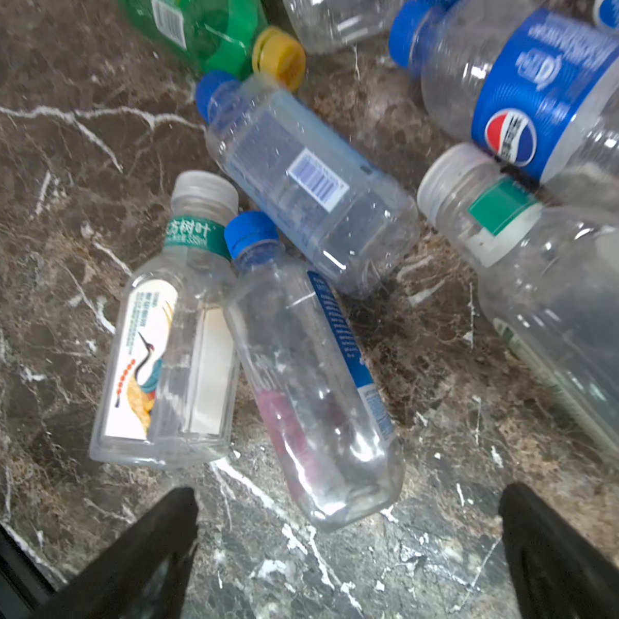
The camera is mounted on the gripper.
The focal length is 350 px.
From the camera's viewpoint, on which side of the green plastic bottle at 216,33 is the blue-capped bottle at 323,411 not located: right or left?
Left
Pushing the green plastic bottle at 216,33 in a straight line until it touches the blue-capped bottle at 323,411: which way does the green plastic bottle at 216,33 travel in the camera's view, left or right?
Right
